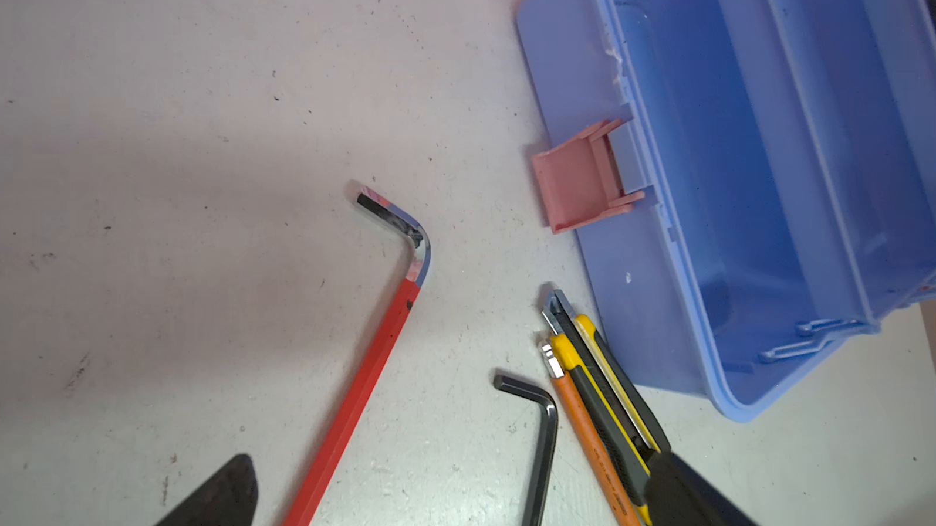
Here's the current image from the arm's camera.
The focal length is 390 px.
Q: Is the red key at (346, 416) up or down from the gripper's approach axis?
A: Down.
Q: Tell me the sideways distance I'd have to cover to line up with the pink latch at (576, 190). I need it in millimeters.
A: Right: 79 mm.
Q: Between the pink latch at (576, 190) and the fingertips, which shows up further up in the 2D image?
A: The pink latch at (576, 190).
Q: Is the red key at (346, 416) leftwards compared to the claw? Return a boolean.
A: True
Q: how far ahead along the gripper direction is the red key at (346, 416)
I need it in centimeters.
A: About 7.0 cm.
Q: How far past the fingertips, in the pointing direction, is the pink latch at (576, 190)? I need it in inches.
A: About 6.5 in.
